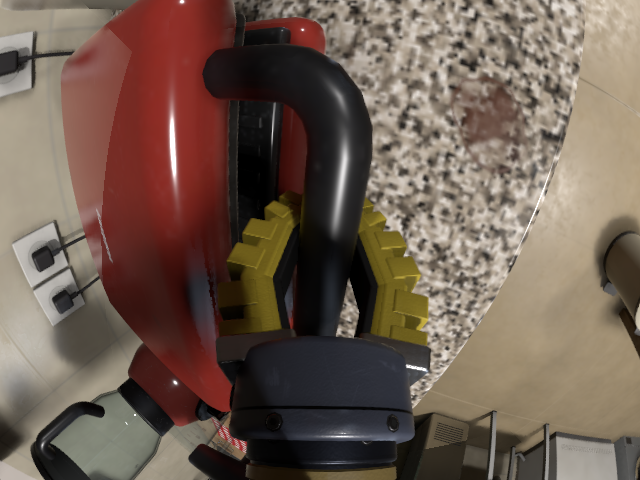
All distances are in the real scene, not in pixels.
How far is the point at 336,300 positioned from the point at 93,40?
195mm

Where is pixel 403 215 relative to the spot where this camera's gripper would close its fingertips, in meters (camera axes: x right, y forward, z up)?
(0.060, 0.076, 0.014)

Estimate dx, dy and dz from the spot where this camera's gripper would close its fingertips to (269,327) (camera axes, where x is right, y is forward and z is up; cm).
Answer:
(-1.6, -4.8, -2.9)

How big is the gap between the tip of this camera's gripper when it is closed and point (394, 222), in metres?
0.10

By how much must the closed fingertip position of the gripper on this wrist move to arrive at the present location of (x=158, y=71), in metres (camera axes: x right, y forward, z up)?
(-0.059, -0.048, 0.056)

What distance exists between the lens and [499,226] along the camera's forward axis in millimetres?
168

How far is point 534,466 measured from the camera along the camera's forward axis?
1116mm

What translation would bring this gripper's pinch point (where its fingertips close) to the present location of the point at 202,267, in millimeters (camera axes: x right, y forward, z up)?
(-58, 2, -17)

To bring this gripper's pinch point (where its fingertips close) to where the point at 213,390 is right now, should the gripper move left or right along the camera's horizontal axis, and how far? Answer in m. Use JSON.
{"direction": "left", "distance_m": 0.081}

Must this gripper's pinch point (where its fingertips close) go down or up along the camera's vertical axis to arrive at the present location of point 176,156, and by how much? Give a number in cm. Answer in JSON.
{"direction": "up", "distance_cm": 2.8}

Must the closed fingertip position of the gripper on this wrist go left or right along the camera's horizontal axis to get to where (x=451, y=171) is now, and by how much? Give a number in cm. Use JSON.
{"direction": "right", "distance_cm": 8.7}

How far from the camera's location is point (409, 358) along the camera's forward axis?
69 millimetres

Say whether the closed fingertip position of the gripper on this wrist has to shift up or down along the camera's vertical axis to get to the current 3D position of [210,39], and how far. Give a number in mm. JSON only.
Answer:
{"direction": "up", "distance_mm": 70}

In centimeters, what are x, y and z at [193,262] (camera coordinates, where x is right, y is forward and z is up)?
(-5.9, 12.0, -1.0)

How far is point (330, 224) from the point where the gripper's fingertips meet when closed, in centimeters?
3.2

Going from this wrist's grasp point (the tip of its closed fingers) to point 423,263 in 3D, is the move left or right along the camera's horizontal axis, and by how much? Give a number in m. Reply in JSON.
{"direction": "right", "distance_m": 0.079}

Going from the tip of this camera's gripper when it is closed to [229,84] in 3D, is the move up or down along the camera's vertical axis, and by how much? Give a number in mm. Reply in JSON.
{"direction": "up", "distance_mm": 50}

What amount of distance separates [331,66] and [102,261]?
255 mm

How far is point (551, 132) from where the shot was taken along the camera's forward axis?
0.12 m

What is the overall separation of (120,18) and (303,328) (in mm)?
168
